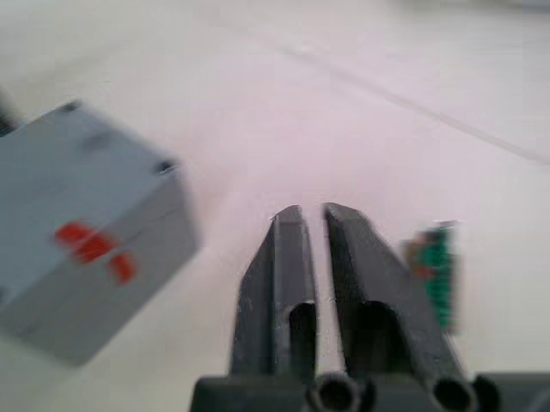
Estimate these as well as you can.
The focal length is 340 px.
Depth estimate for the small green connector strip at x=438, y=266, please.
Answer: About 14.1 cm.
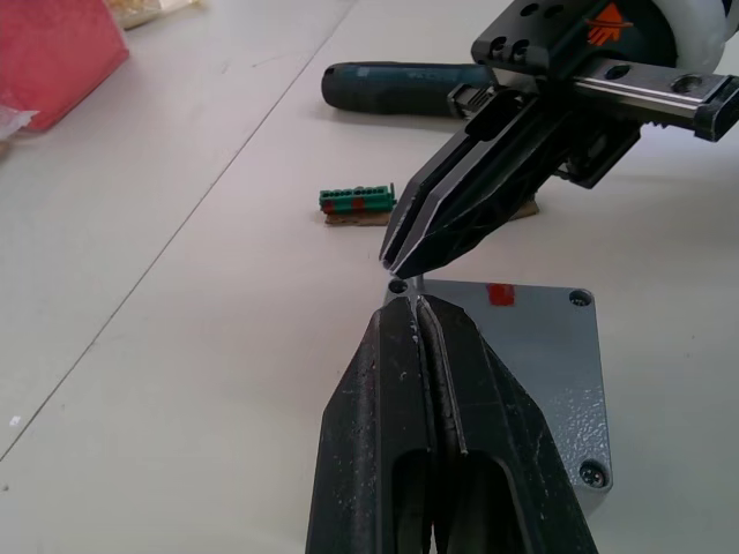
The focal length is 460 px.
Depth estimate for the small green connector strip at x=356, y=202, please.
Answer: About 27.7 cm.
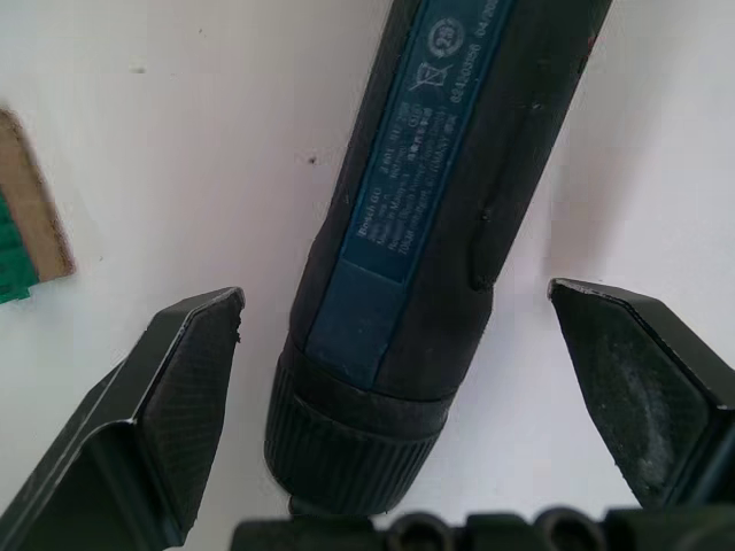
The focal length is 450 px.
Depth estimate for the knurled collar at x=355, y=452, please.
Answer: About 8.7 cm.
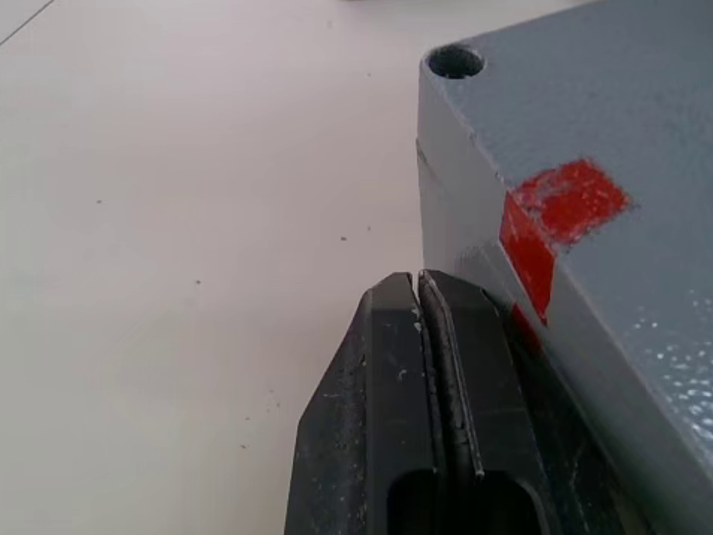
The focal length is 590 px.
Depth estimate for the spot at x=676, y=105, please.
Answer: About 7.0 cm.
